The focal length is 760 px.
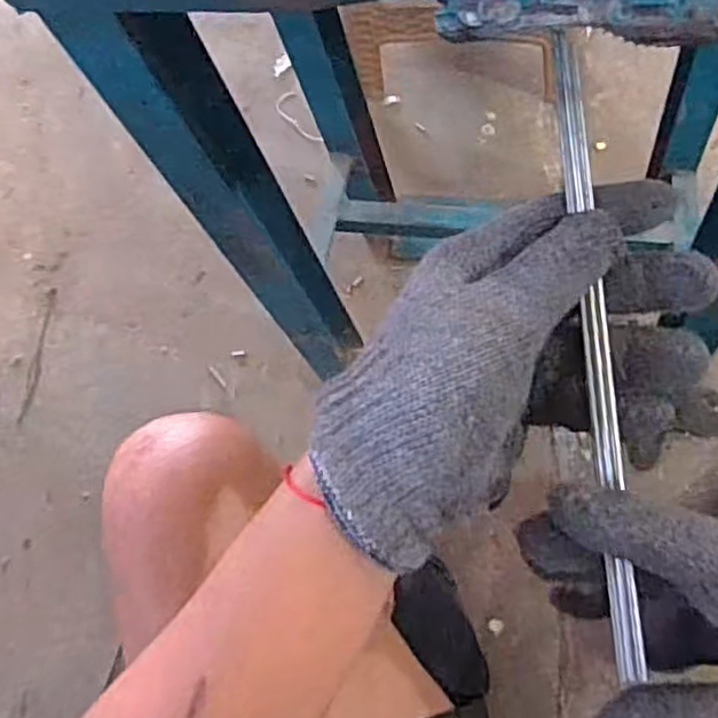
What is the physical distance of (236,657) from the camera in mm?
292

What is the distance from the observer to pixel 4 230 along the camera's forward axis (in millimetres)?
1169

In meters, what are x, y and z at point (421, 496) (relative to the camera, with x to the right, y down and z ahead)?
(0.024, 0.045, 0.271)

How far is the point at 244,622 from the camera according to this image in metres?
0.292

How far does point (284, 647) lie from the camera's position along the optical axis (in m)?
0.292

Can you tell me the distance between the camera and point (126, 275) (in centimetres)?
109.2

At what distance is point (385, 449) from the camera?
0.872 feet

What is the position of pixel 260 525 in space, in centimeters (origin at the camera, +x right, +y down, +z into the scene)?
(-3.2, 5.6, 29.2)

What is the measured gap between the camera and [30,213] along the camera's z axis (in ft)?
3.841

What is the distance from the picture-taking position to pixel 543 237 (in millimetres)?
275

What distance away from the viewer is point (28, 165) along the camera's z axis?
3.955 ft

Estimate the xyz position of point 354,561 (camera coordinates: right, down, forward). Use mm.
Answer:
(1, 70, 290)
